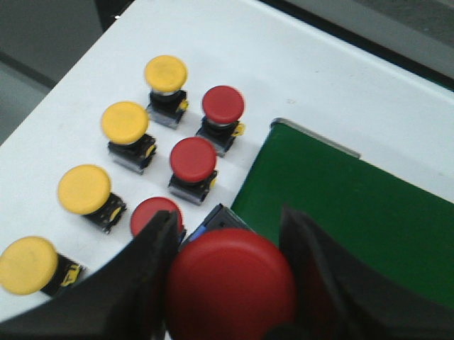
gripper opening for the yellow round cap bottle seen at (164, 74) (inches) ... 1.4
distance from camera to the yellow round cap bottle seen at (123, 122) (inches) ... 11.2
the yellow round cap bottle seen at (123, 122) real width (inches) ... 1.5
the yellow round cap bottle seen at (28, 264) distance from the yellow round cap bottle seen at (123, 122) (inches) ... 4.8
